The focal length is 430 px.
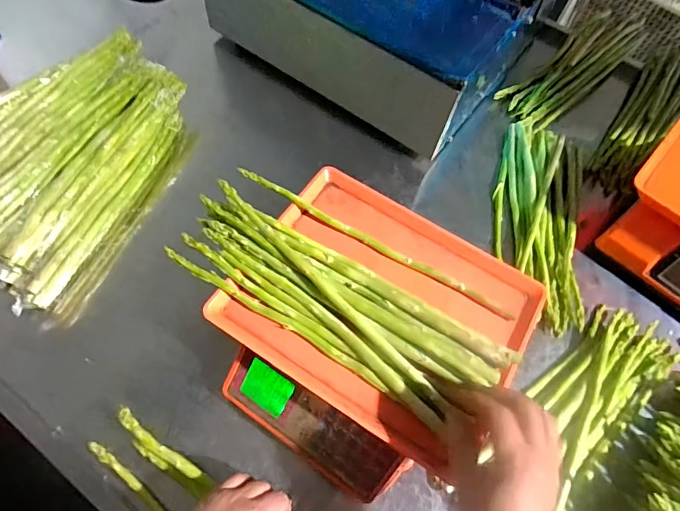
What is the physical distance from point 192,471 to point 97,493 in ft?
0.391

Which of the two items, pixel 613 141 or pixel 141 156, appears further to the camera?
pixel 613 141

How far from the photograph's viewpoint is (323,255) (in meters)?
0.458

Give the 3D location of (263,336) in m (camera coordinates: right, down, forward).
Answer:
(-0.078, 0.083, 0.438)

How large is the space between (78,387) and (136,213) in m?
0.255

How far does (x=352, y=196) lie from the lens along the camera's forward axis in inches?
20.63

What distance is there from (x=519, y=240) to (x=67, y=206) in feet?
2.047

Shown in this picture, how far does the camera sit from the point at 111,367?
0.530m

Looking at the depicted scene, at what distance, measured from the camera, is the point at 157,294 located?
1.839 feet

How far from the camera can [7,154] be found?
0.551m

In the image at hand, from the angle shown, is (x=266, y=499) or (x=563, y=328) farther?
(x=563, y=328)

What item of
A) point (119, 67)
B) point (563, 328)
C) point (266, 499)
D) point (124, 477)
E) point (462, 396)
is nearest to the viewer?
point (462, 396)

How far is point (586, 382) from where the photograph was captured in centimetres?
53.0

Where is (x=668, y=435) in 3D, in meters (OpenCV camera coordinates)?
(0.361, 0.197, 0.475)

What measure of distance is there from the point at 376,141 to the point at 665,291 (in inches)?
18.99

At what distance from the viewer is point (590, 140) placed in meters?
0.769

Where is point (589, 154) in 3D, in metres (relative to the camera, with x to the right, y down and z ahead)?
(0.436, -0.177, 0.751)

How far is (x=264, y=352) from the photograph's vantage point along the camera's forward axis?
1.422 ft

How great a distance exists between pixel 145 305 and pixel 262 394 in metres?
0.207

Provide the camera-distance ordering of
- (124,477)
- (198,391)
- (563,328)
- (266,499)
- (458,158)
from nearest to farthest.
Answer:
1. (266,499)
2. (124,477)
3. (198,391)
4. (563,328)
5. (458,158)

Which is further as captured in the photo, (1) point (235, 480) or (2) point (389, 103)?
(2) point (389, 103)

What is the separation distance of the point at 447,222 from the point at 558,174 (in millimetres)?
202

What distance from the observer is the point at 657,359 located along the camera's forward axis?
0.571m
